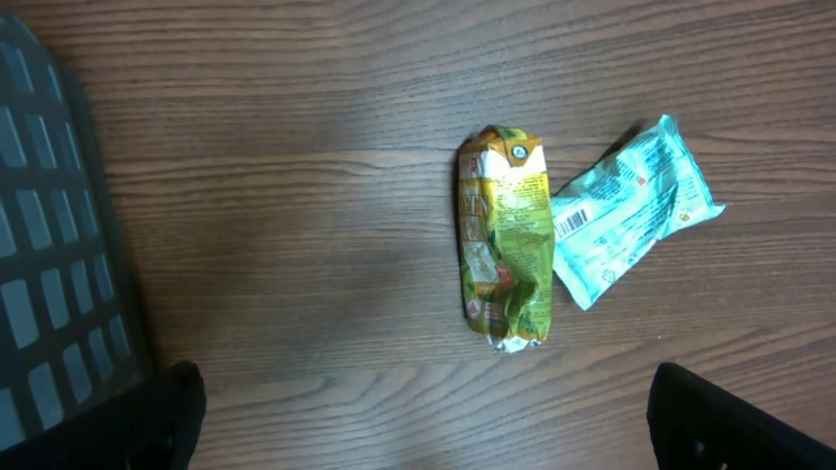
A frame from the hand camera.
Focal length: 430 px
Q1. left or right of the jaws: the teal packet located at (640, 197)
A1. Right

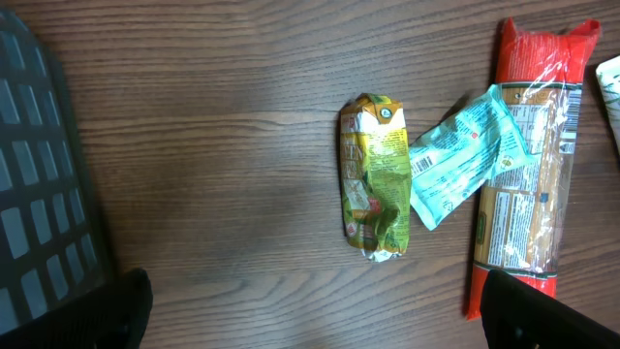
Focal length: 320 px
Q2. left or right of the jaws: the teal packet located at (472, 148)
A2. Right

